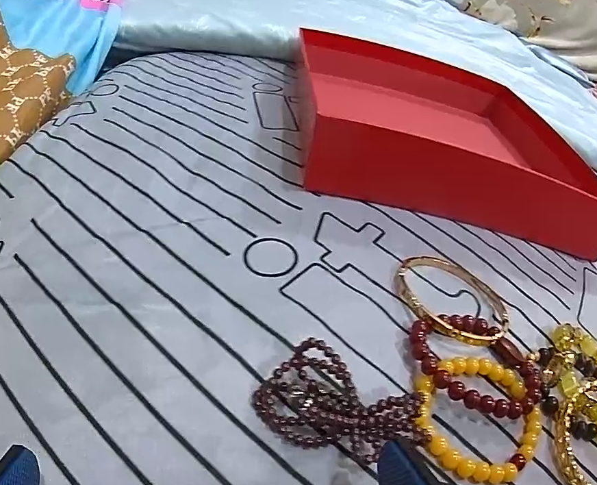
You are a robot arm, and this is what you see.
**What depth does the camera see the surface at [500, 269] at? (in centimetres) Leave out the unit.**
23.2

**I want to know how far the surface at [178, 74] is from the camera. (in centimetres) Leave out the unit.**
37.1

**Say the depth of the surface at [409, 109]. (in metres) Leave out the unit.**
0.397

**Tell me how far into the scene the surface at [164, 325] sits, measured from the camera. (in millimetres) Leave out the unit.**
157

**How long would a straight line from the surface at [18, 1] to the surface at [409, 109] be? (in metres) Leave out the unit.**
0.400

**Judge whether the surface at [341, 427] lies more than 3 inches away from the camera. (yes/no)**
yes

